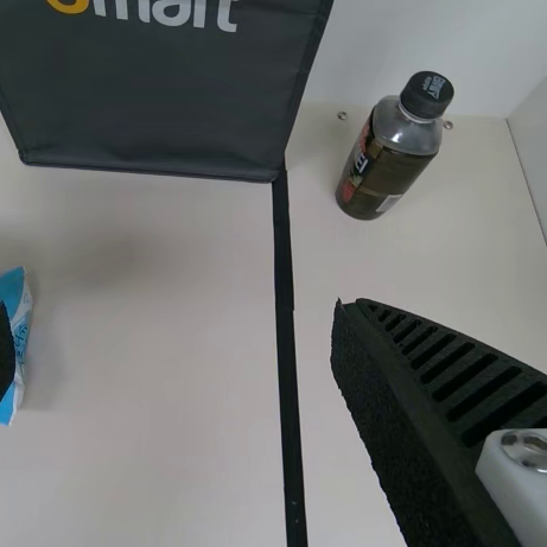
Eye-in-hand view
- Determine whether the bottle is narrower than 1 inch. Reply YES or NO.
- NO
